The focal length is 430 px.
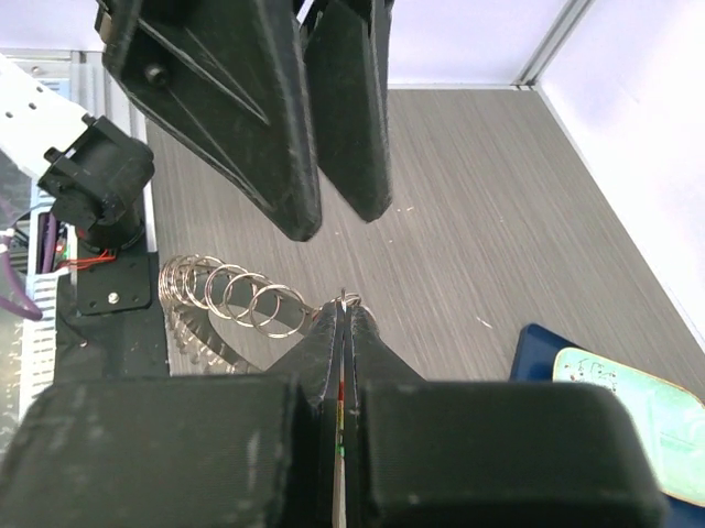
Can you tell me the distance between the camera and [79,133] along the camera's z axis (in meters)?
0.367

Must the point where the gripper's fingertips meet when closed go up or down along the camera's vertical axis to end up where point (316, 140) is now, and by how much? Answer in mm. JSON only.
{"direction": "up", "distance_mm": 69}

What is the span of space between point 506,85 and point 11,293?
83.7 cm

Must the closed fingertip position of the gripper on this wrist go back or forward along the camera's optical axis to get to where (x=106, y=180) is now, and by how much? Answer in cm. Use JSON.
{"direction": "forward", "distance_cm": 22.3}

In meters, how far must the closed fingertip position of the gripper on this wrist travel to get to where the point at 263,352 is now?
0.335

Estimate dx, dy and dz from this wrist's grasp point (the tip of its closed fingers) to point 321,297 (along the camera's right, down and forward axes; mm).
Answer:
(-36, 22, 359)

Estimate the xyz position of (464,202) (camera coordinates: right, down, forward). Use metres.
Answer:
(0.162, -0.089, 0.635)

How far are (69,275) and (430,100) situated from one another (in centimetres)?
59.0

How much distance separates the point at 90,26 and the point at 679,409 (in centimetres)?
90.8

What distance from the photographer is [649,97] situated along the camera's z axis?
0.662 metres

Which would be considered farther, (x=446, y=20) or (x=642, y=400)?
(x=446, y=20)

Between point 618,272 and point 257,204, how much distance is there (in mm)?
662

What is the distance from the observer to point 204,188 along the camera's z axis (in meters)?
0.543

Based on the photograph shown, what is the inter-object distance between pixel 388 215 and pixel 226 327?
10.28 inches

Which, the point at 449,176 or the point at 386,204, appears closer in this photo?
the point at 386,204

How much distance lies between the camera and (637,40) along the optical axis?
26.31 inches

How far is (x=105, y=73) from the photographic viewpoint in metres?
0.596

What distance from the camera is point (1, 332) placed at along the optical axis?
41.0 centimetres

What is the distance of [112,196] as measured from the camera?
1.226 feet

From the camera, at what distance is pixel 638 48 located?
2.192 feet

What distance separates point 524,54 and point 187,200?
0.689 metres

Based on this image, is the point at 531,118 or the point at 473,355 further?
the point at 531,118

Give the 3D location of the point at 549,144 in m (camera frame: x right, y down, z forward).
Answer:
(0.341, -0.208, 0.750)

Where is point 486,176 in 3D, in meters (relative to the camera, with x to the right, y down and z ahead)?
(0.207, -0.136, 0.674)

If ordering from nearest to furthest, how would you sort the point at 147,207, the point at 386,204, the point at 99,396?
the point at 99,396 → the point at 386,204 → the point at 147,207

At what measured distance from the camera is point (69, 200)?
36.7 cm

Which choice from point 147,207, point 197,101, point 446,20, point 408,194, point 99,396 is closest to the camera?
point 99,396
